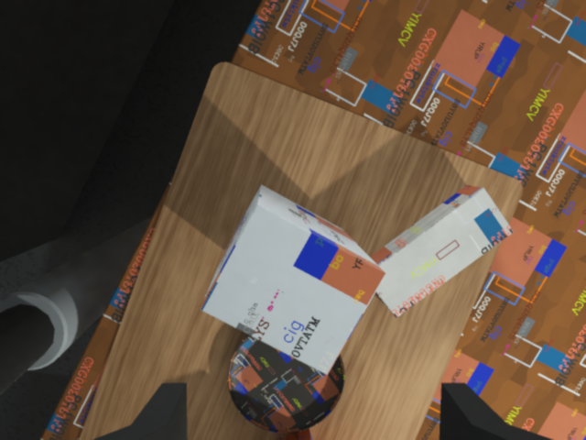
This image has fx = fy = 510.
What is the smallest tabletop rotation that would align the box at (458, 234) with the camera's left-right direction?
37 degrees
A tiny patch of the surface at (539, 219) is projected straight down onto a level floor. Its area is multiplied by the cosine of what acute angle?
0 degrees
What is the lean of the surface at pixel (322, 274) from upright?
90 degrees
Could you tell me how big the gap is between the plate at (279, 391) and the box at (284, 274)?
0.031 m
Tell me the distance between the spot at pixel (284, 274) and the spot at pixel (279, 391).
0.292 m
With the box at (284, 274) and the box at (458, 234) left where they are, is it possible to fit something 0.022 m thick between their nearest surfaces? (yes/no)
yes
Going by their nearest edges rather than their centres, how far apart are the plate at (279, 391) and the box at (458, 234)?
0.074 m
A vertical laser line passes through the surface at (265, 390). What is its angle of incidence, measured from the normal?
0 degrees
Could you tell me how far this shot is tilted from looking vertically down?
8 degrees
